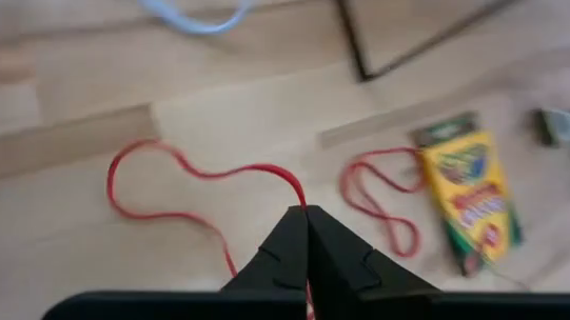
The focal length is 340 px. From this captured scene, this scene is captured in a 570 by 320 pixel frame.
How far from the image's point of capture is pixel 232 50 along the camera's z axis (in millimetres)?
217

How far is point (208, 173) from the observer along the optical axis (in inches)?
7.85

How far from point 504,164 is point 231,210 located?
244 millimetres

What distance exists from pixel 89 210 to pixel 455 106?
10.97 inches

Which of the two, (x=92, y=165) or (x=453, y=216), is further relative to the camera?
(x=453, y=216)

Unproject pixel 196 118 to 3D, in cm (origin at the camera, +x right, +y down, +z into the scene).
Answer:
(-5.3, -2.5, 20.1)

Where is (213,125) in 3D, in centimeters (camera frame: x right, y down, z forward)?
(-4.3, -2.1, 20.5)

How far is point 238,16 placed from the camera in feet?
0.728

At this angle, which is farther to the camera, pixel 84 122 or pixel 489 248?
pixel 489 248

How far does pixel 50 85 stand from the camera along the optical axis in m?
0.173

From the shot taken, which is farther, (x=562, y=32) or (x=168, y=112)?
(x=562, y=32)

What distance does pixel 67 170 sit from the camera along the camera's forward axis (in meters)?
0.171

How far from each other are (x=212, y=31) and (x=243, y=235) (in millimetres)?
128

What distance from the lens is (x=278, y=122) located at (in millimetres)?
222

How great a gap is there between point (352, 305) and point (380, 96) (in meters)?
0.218

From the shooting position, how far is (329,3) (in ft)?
0.828

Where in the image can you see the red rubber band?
(185, 215)

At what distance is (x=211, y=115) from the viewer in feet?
0.673
